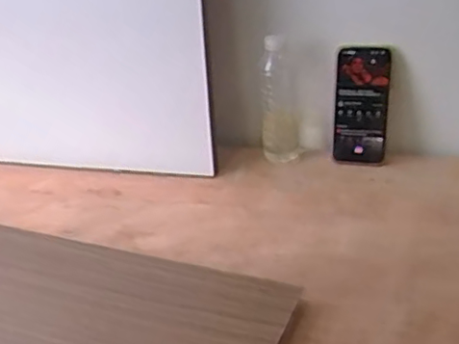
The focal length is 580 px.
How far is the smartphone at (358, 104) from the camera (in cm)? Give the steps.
Opposite edges: (365, 46), (358, 163)
Real size across the view ~ 16.8 cm
Apparent size = sqrt((365 - 358)**2 + (163 - 46)**2) = 117 px
Depth = focal length * real size / apparent size = 580 * 16.8 / 117 = 83.3 cm
